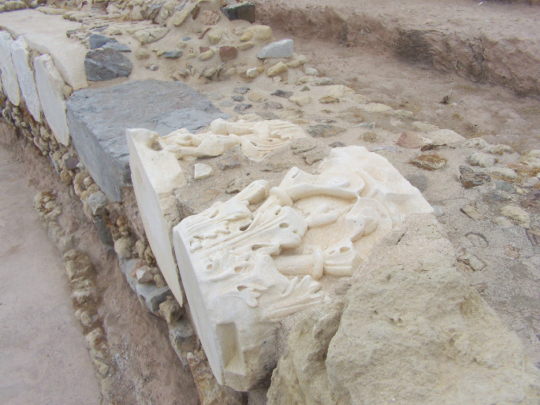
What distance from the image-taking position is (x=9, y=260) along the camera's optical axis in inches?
162

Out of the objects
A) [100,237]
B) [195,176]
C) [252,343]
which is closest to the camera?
[252,343]

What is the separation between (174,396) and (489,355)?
1.96 m

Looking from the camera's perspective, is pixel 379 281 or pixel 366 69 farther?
pixel 366 69

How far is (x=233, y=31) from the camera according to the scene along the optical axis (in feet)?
15.2

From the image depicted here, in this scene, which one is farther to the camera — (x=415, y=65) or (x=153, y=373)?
(x=415, y=65)

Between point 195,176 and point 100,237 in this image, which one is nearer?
point 195,176

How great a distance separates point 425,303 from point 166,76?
11.9 feet

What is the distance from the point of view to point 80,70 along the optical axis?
4072 millimetres

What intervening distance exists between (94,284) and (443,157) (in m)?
2.82

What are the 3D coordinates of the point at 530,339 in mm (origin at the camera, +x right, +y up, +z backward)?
(949, -502, -1653)

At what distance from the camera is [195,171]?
2.47 m

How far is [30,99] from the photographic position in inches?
196

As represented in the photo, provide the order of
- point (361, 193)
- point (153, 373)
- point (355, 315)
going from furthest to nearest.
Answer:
point (153, 373) → point (361, 193) → point (355, 315)

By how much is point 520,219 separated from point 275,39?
3478mm

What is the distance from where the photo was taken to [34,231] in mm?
4487

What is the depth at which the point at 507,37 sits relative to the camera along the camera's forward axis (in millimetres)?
3851

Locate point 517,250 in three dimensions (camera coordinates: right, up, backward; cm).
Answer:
(116, -23, -211)

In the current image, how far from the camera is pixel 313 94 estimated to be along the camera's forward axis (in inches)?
157

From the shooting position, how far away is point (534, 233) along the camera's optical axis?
2.20 meters

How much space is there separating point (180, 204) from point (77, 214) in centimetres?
256

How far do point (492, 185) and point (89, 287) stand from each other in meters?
3.02

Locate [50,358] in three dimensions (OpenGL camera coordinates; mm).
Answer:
(-1485, -1061, -3177)
